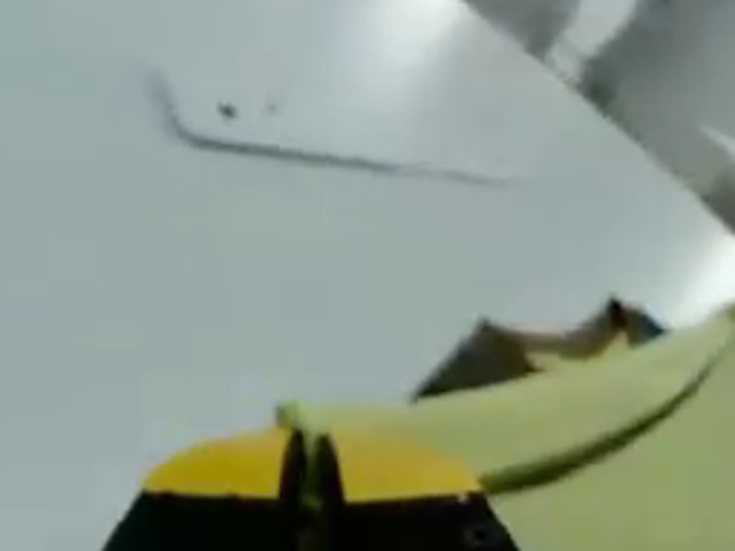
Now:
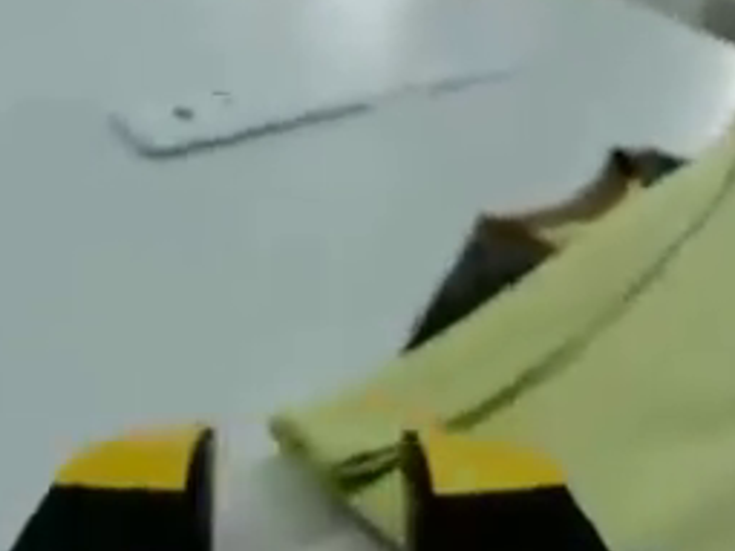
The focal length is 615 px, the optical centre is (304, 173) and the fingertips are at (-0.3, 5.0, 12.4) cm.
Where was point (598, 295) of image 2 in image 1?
[566, 427]
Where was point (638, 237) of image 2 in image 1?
[613, 387]
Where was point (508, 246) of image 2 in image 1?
[498, 355]
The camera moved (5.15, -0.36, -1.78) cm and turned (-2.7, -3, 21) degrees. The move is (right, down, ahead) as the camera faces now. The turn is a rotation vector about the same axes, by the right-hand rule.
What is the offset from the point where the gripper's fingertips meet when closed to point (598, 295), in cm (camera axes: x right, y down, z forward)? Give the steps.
Same point in image 1: (566, 427)
Lens distortion: too large to triangulate
Depth by eye ≈ 21.3 cm
Right of the camera ≈ 11.3 cm
Down from the camera ≈ 4.7 cm
From the fingertips = (right, down, depth) - fingertips = (11.3, 4.7, 21.3) - (-0.3, 5.0, 12.4) = (11.6, -0.3, 8.9) cm
Between the fingers? no
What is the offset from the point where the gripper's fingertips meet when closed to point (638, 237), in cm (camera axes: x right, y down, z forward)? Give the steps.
Same point in image 1: (613, 387)
Lens distortion: too large to triangulate
Depth by eye ≈ 24.5 cm
Right of the camera ≈ 15.0 cm
Down from the camera ≈ 2.9 cm
From the fingertips = (right, down, depth) - fingertips = (15.0, 2.9, 24.5) - (-0.3, 5.0, 12.4) = (15.3, -2.1, 12.1) cm
Between the fingers? no
